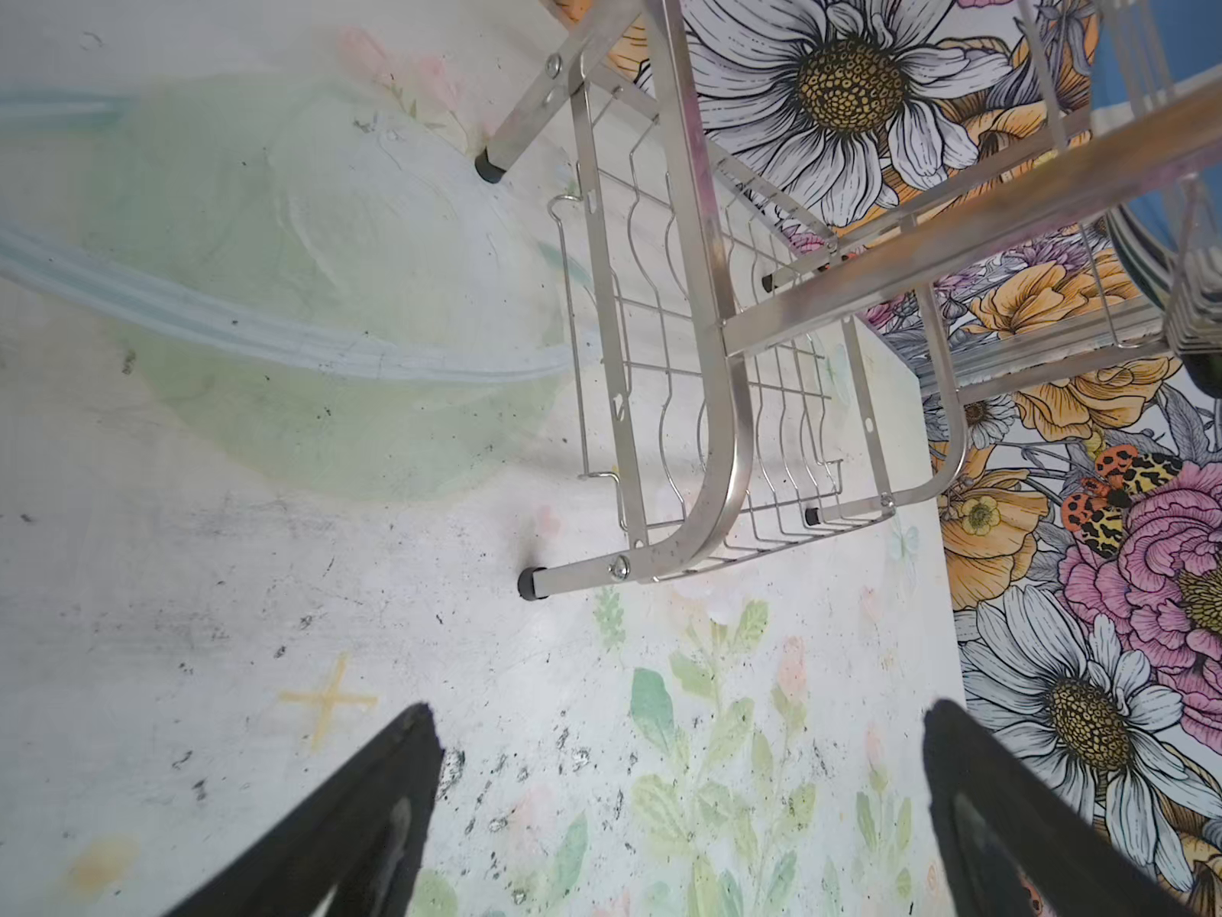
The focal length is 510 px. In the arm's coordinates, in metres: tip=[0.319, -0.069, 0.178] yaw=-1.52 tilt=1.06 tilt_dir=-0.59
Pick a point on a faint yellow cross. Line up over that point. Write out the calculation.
Faint yellow cross: pixel (331, 704)
Going straight down, the gripper lands at: (371, 670)
Gap right in the picture ≈ -0.013 m
Gap up in the picture ≈ -0.010 m
Picture right, in the arm's axes = (cos(yaw), sin(yaw)) = (cos(-1.52), sin(-1.52)) = (0.051, -0.999)
Picture up, in the arm's axes = (-sin(yaw), cos(yaw)) = (0.999, 0.051)
Move = gap right × picture right + gap up × picture up = -0.013 × (0.051, -0.999) + (-0.010) × (0.999, 0.051) = (-0.011, 0.012) m
Goal = tip + move = (0.319, -0.069) + (-0.011, 0.012) = (0.308, -0.057) m
Distance to move = √((-0.011)² + 0.012²) = 0.016 m
Lined up before the move (within 0.02 m)? 0.016 < 0.02, so yes
